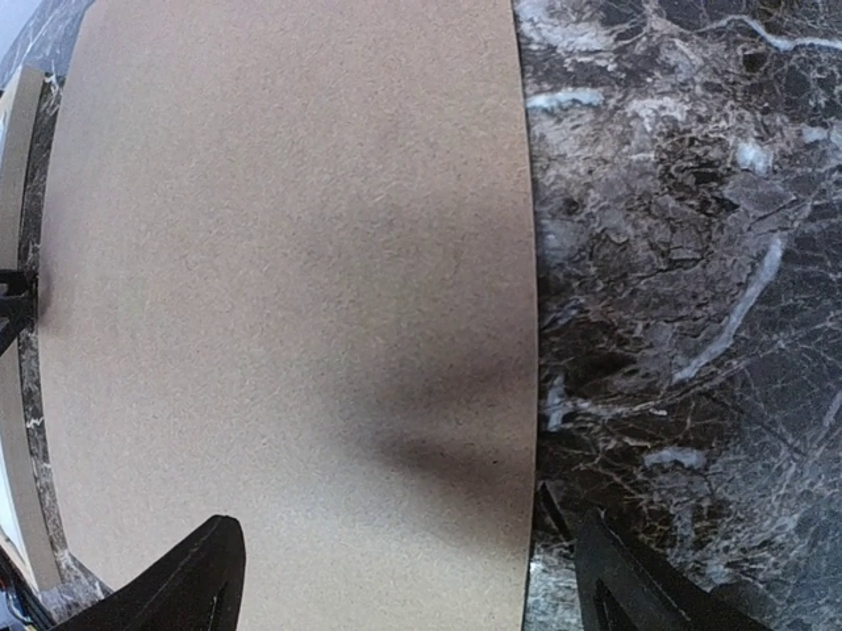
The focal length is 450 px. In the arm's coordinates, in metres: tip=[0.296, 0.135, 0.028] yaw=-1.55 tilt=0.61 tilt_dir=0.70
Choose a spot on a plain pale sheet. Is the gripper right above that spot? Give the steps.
Plain pale sheet: at (287, 259)
Spot straight below the gripper: (440, 514)
Gap right in the image ≈ -0.048 m
Gap up in the image ≈ 0.070 m
Image right, in the arm's axes = (cos(yaw), sin(yaw)) = (cos(-1.55), sin(-1.55)) = (0.021, -1.000)
Image up, in the arm's axes = (-sin(yaw), cos(yaw)) = (1.000, 0.021)
Move = gap right × image right + gap up × image up = -0.048 × (0.021, -1.000) + 0.070 × (1.000, 0.021) = (0.069, 0.049) m
Goal = tip + move = (0.296, 0.135) + (0.069, 0.049) = (0.365, 0.184) m
Length of the move = √(0.069² + 0.049²) = 0.085 m
Lined up (within 0.02 m)? 0.085 ≥ 0.02, so no
